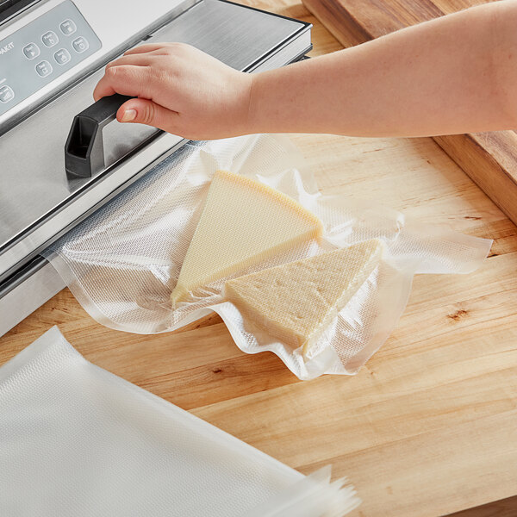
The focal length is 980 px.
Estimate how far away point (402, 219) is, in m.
0.758
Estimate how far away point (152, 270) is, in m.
0.718
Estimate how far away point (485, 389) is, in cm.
64.1
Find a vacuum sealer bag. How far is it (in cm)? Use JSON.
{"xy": [165, 228], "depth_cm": 74.4}
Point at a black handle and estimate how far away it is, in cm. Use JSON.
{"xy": [90, 137], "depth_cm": 68.7}
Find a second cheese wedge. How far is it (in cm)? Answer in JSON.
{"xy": [304, 292], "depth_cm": 69.0}
